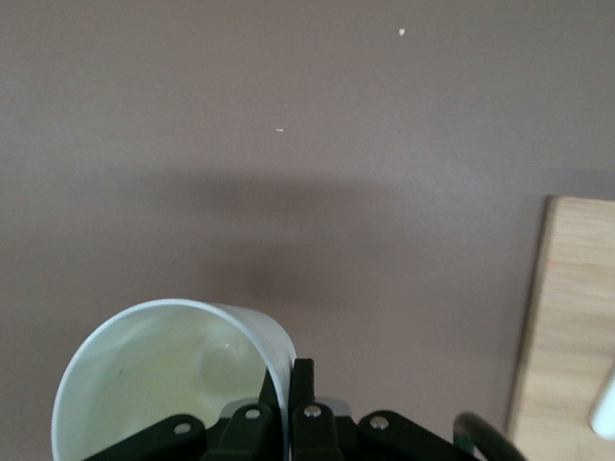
**Question:** I'd like the distance from the camera to the point at (x=319, y=133). Tell me briefly.
**Answer:** The point at (x=319, y=133) has a depth from the camera of 335 millimeters.

**Question:** does the camera sit more than 300 millimeters from the point at (x=296, y=324)
**Answer:** yes

**Question:** Not the pixel distance, the real one: how far is the point at (x=296, y=324) from the point at (x=390, y=106)? Tell me briefly.
**Answer:** Straight-line distance, the point at (x=296, y=324) to the point at (x=390, y=106): 202 millimeters.

**Question:** distance from camera to the point at (x=167, y=401)? Tell me briefly.
**Answer:** The point at (x=167, y=401) appears at a camera distance of 181 millimeters.

